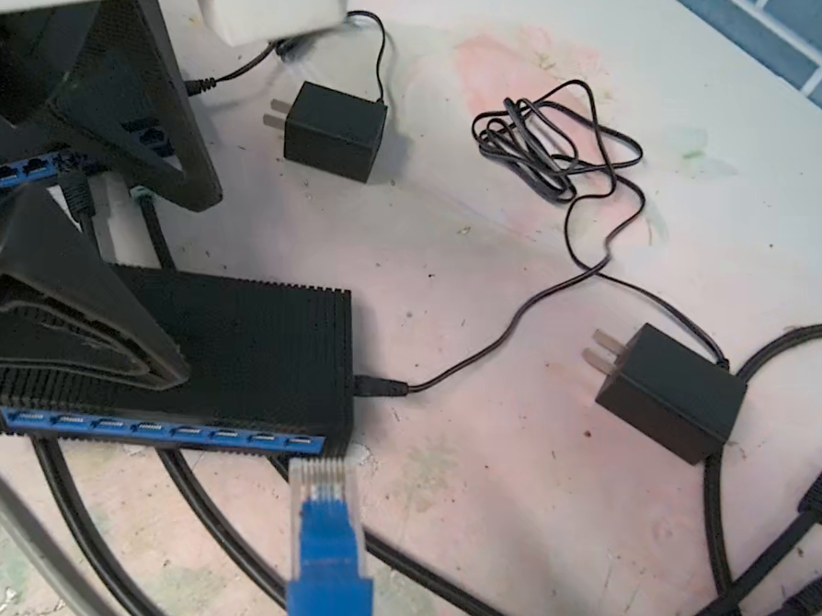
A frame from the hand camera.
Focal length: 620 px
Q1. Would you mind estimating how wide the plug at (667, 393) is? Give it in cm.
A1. Around 3.9 cm.

